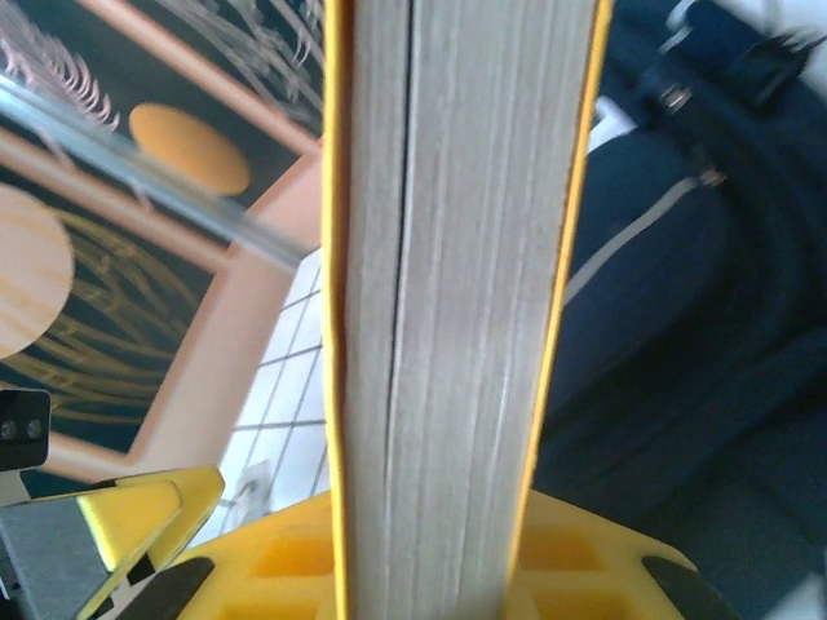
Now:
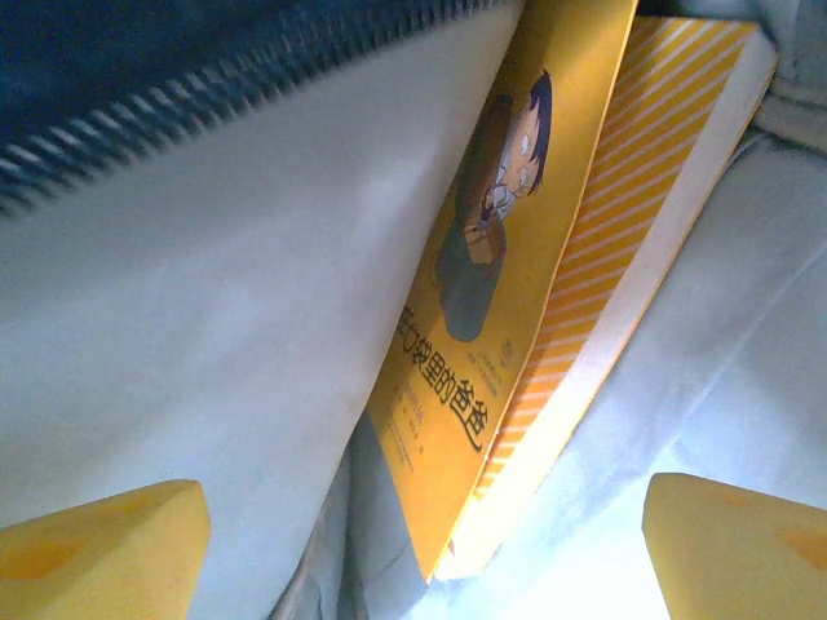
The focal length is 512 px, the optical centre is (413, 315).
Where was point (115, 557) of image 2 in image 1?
on the gripper
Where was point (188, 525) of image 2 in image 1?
on the gripper
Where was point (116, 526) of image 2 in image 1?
on the gripper
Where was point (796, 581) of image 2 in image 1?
on the gripper
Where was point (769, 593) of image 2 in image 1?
on the gripper
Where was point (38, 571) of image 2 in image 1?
on the gripper
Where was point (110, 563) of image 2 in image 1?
on the gripper
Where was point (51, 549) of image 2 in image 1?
on the gripper
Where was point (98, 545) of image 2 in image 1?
on the gripper
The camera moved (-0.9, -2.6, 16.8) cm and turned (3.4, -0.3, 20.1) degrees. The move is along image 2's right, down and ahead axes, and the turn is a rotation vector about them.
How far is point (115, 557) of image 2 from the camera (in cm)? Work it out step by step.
In image 1: it moves with the camera, so can't triangulate
Estimated depth ≈ 6.7 cm
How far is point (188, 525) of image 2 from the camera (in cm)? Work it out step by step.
In image 1: it moves with the camera, so can't triangulate
Estimated depth ≈ 8.7 cm
